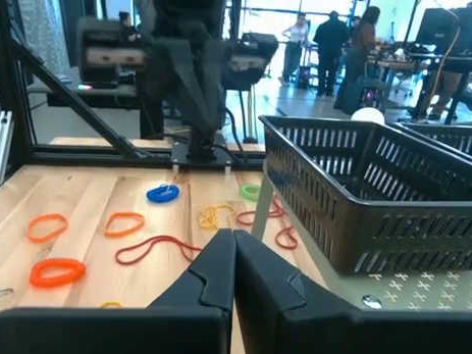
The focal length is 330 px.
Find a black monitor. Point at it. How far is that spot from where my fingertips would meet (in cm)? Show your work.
Where the fingertips would meet: at (238, 242), depth: about 10.9 cm
Black monitor: at (438, 24), depth: about 343.3 cm
Forward = object depth - fingertip depth = 343.3 - 10.9 = 332.4 cm
Right of the fingertips: about 243.3 cm
Down from the fingertips: about -170.5 cm
Straight-line distance = sqrt(forward^2 + right^2 + down^2) = sqrt(332.4^2 + 243.3^2 + (-170.5)^2) = 445.8 cm
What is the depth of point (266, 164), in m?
0.314
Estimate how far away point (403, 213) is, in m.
0.148
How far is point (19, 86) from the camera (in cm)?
60.8
